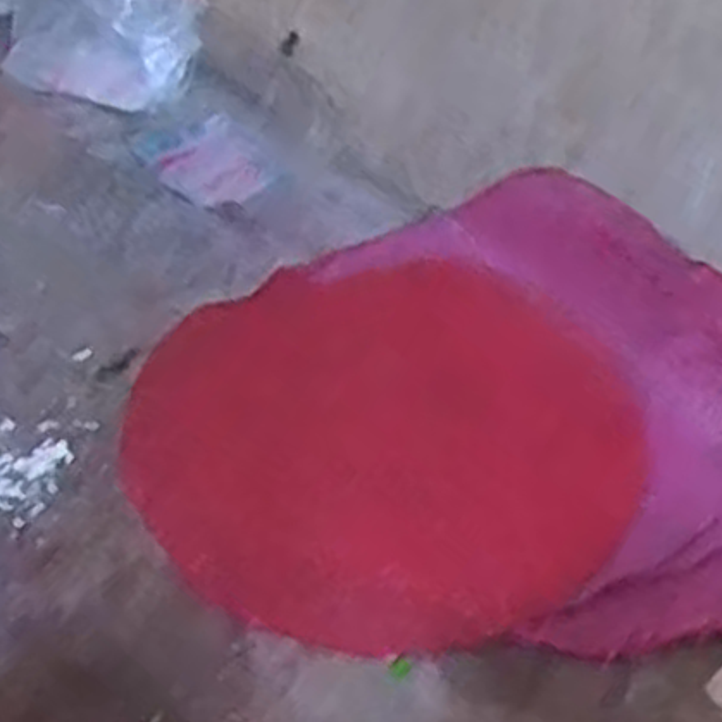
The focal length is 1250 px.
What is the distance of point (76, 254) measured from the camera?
39.55 inches

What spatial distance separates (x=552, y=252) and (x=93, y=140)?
0.441 m

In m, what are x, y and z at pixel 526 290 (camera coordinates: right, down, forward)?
(0.124, -0.053, 0.935)

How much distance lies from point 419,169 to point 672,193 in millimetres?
234

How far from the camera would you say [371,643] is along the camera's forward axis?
2.557 feet

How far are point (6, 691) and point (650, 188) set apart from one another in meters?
0.524

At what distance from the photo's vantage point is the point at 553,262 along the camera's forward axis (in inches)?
35.88

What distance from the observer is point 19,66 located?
116.3cm

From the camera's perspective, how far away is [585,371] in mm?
917

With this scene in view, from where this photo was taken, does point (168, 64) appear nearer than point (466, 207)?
No

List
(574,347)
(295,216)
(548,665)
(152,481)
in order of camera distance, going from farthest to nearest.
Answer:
(295,216) > (574,347) > (152,481) > (548,665)

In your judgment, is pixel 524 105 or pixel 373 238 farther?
pixel 373 238

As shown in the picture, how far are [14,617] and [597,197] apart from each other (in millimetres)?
479

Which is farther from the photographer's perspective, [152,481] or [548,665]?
[152,481]

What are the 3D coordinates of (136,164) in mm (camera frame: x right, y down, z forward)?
(-195, -171, 1084)

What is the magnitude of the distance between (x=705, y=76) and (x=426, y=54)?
0.795 feet

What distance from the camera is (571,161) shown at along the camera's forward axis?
0.901 meters

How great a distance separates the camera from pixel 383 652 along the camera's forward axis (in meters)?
0.779

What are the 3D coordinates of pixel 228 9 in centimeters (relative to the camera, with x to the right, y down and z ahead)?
(-11.5, -30.5, 107.7)

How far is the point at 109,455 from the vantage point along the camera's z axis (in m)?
0.852

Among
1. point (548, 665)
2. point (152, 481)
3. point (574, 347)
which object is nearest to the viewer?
point (548, 665)

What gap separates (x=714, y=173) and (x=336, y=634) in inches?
14.99

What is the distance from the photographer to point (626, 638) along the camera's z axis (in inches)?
30.57
